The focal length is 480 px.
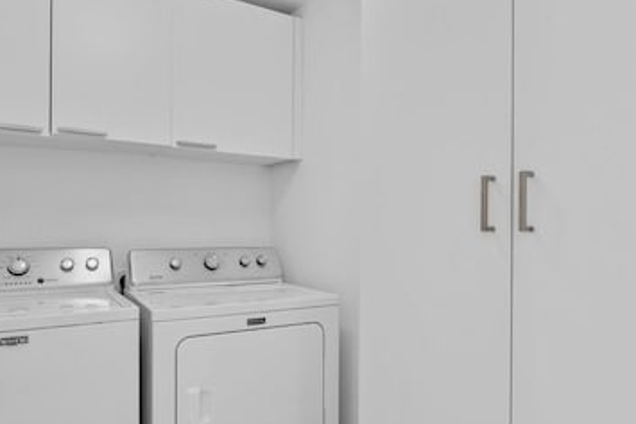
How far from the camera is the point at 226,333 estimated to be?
1.70 m

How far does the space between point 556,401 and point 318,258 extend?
4.85ft

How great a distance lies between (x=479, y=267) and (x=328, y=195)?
1.24m

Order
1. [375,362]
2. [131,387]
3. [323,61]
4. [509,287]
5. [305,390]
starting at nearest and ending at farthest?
1. [509,287]
2. [375,362]
3. [131,387]
4. [305,390]
5. [323,61]

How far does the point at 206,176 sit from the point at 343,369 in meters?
1.19

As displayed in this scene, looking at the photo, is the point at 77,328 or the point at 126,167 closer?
the point at 77,328

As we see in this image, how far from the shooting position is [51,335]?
4.69ft

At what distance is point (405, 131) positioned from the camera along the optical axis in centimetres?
119

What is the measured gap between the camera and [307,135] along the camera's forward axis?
7.77 ft

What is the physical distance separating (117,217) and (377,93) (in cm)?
150

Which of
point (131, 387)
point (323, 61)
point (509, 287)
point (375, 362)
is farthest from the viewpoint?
point (323, 61)

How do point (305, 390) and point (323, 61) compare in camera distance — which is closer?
point (305, 390)

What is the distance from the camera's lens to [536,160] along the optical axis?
0.91 metres

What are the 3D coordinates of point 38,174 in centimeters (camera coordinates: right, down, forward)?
(-122, -16, 209)

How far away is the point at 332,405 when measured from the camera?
6.38 feet

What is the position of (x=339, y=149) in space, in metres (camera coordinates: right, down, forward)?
(0.10, -0.27, 2.14)

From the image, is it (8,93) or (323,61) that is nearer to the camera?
(8,93)

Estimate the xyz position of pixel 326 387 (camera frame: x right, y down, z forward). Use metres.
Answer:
(0.04, 0.73, 1.93)

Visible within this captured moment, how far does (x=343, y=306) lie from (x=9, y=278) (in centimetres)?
136

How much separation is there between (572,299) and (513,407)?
26 cm

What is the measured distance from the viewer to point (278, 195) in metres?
2.60

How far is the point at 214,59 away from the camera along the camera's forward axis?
2175 mm

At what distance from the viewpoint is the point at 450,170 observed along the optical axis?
1076mm
